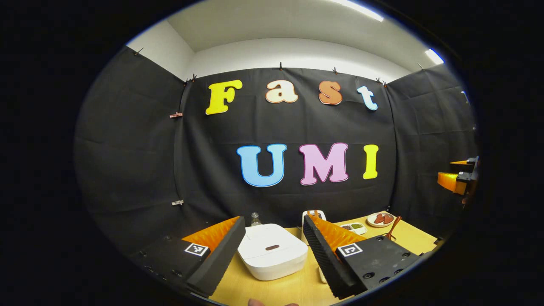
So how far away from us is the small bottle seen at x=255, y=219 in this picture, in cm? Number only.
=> 67.4
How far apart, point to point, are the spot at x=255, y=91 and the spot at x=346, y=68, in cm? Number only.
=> 99.3
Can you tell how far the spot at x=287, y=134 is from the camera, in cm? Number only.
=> 89.0
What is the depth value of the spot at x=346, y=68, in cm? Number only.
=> 94.6
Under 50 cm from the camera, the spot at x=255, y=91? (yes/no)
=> no
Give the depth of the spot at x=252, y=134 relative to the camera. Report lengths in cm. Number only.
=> 89.0
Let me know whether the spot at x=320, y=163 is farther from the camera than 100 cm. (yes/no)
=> no
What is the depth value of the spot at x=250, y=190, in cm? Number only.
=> 86.1
